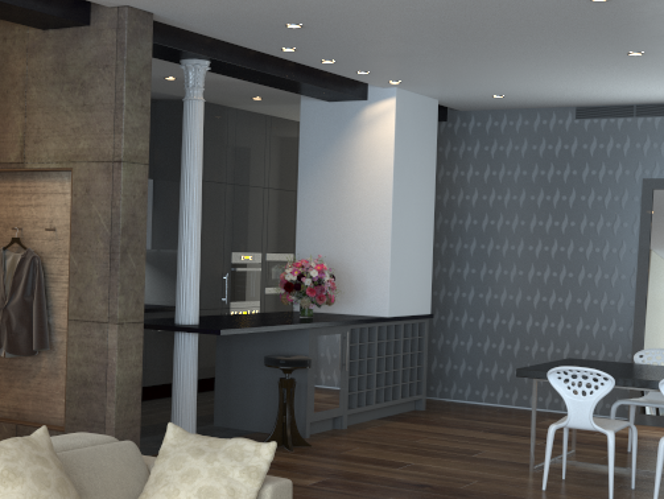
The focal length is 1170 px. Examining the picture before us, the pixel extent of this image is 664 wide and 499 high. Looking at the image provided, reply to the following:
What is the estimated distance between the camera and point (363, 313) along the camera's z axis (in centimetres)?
1071

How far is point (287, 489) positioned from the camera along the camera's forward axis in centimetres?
471

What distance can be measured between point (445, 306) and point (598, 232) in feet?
5.71

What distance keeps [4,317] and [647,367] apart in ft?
15.4

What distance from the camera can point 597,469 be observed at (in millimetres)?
8658

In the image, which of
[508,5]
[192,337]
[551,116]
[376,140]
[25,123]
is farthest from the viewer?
[551,116]

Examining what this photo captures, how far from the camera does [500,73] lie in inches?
380

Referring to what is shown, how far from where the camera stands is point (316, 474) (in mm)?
7932

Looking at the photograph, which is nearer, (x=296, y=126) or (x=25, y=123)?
(x=25, y=123)

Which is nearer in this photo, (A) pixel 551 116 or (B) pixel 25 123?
(B) pixel 25 123

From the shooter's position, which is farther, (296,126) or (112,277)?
(296,126)

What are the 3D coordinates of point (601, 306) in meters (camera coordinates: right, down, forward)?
(2.58, 0.56, 11.54)

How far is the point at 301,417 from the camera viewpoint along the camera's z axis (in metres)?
9.45

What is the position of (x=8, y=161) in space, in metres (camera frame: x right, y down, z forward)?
(-2.15, -0.59, 7.65)

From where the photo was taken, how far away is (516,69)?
30.9 feet

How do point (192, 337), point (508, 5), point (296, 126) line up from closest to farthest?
point (508, 5), point (192, 337), point (296, 126)

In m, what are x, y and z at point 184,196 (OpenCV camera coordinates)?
(-1.10, -0.40, 8.62)

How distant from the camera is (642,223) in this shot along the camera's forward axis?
37.1 ft

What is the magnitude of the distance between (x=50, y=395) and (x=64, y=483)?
350cm

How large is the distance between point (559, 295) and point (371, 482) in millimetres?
4572

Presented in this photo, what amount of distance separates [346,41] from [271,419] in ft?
10.4

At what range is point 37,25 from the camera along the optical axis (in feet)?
24.1

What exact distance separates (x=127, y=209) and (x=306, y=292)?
9.37ft
